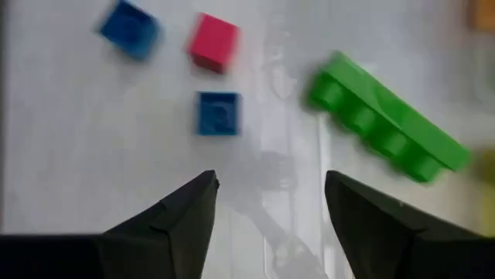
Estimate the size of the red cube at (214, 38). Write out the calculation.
Physical size ≈ 3.6 cm
Edge pixels: (205, 67), (221, 20)
Size in pixels = √((221 - 205)² + (67 - 20)²) = 50 px
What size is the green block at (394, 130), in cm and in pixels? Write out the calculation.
Physical size ≈ 11.7 cm
Edge pixels: (319, 72), (441, 167)
Size in pixels = √((441 - 319)² + (167 - 72)²) = 155 px
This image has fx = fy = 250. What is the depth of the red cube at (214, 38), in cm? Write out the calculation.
Depth = focal length × physical size / size in pixels = 250 × 3.6 / 50 = 18.0 cm
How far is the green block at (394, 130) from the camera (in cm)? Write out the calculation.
Depth = focal length × physical size / size in pixels = 250 × 11.7 / 155 = 18.9 cm
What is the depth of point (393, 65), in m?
0.218
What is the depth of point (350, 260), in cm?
8.7
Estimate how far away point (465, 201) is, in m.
0.221
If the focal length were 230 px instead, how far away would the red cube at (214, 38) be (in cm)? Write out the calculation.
Depth = focal length × physical size / size in pixels = 230 × 3.6 / 50 = 16.6 cm
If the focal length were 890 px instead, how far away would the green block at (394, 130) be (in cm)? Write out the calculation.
Depth = focal length × physical size / size in pixels = 890 × 11.7 / 155 = 67.2 cm
